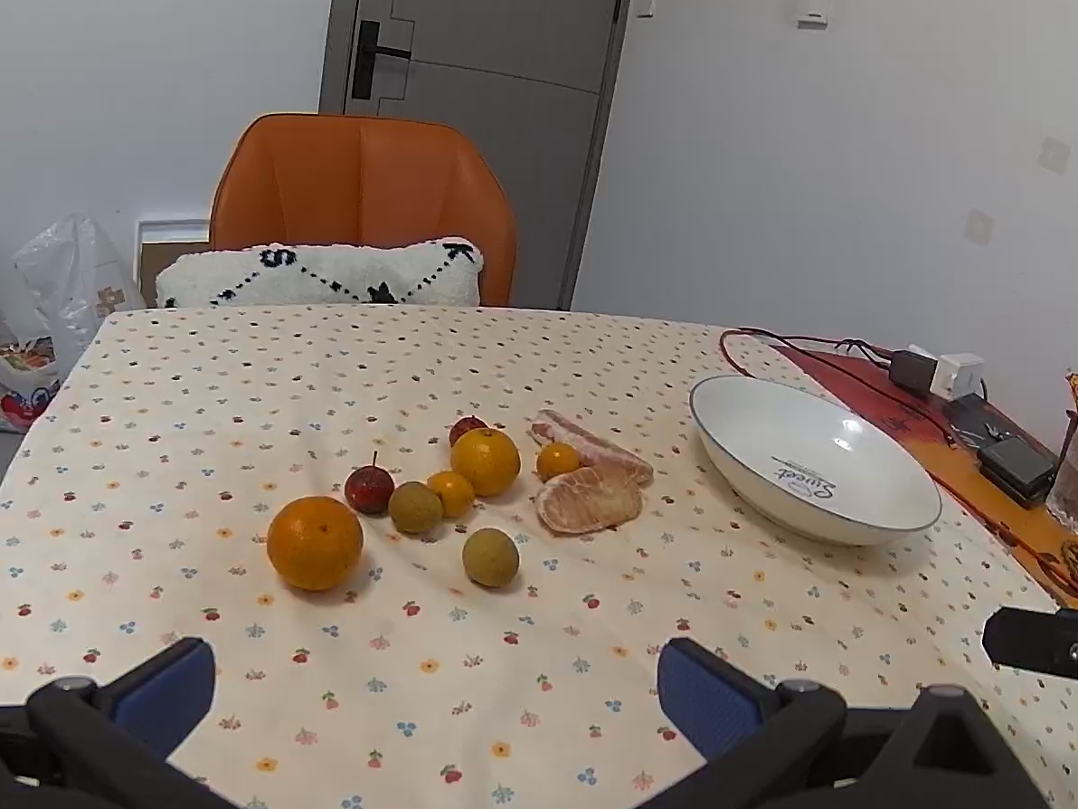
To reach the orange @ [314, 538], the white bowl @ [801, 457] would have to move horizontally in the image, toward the left.
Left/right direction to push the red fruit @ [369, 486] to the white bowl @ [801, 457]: right.
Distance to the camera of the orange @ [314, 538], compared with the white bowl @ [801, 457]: closer.
